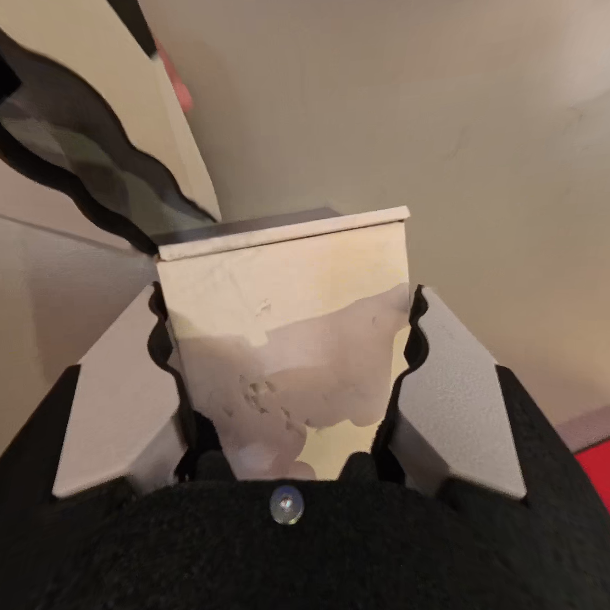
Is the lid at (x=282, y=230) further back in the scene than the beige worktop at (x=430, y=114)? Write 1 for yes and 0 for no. 0
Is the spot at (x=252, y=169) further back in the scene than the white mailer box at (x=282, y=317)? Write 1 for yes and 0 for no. 1
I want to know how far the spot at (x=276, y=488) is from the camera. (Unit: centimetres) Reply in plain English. The estimated depth of the spot at (x=276, y=488) from the camera is 5.1 cm.
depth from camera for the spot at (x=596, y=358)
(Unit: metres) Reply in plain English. The depth of the spot at (x=596, y=358) is 0.234 m.
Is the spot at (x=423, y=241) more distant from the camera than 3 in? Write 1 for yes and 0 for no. 1
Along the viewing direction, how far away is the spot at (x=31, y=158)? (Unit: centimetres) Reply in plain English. The range from the camera to the spot at (x=31, y=158) is 9.5 cm.
